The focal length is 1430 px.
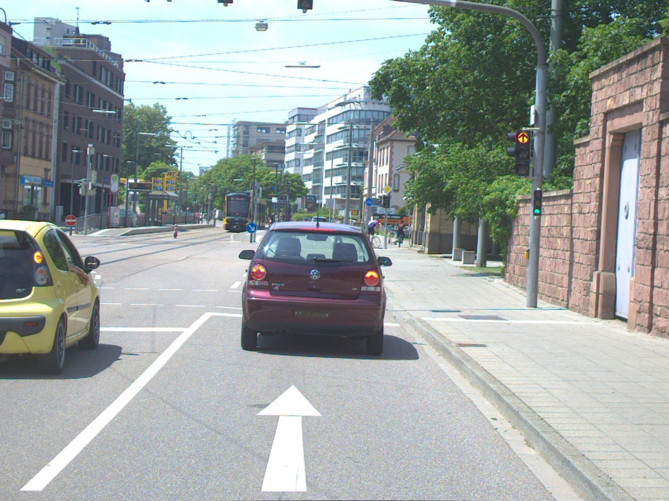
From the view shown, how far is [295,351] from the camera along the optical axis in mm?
16063

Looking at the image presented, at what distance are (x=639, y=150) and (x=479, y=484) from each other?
1431 centimetres

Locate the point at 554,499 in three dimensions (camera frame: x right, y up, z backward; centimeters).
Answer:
(122, -138, -796)

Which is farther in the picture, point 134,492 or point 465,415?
point 465,415

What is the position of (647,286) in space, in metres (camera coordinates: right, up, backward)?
(4.28, -0.49, -19.56)

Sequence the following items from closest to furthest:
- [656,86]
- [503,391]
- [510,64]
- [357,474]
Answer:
[357,474], [503,391], [656,86], [510,64]

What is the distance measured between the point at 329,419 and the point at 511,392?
182 cm

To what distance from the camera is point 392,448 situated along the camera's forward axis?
382 inches

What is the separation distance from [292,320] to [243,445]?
6.00 metres

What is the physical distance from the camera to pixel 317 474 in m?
8.65

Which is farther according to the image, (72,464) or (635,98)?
(635,98)

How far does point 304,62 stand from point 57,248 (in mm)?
55858

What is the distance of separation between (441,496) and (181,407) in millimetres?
3770

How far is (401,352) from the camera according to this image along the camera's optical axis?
16.6 meters

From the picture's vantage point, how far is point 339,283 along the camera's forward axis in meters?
15.7

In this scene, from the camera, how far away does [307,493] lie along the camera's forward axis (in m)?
8.01

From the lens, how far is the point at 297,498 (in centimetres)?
793

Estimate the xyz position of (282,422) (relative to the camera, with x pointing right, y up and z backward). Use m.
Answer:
(-0.39, -1.28, -10.75)

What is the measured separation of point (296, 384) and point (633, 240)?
10422mm

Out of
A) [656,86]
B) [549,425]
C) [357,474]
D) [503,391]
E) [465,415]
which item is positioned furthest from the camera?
[656,86]

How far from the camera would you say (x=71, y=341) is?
1338 centimetres

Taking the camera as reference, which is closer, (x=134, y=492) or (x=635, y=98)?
(x=134, y=492)

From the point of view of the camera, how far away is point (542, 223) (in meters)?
30.5
